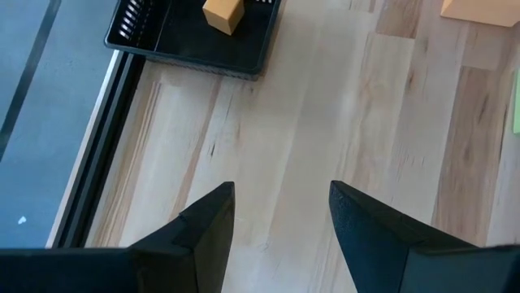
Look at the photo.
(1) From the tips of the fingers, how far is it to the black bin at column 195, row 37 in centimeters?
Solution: The gap is 24.5 cm.
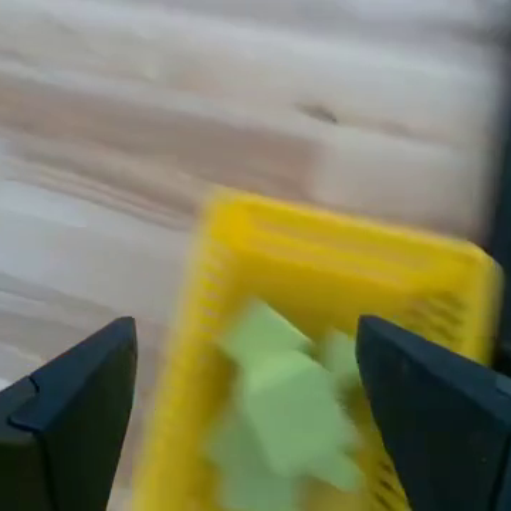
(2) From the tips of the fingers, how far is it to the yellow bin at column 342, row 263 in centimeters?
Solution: The gap is 12.4 cm.
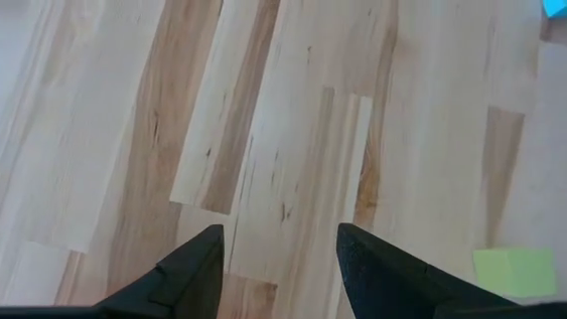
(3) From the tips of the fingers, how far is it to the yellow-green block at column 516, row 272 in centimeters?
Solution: The gap is 19.0 cm.
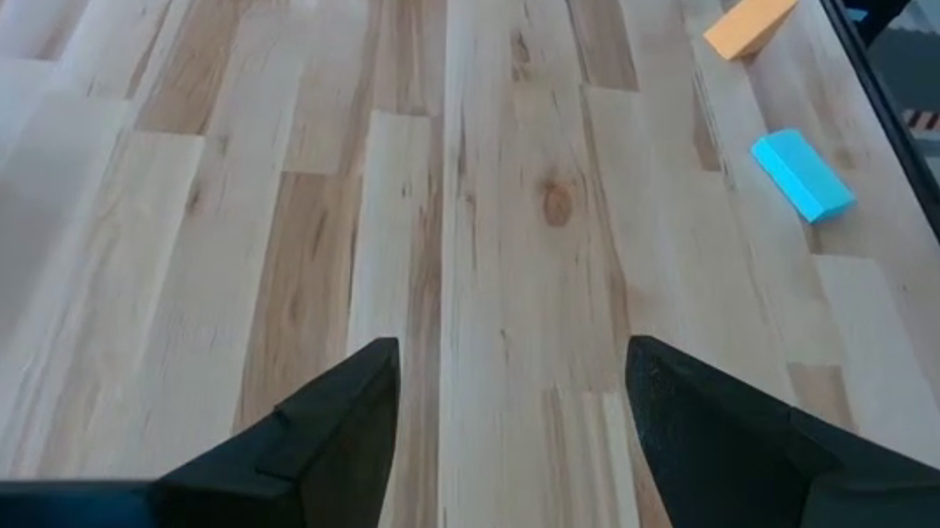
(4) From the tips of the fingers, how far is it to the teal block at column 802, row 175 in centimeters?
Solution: The gap is 31.8 cm.
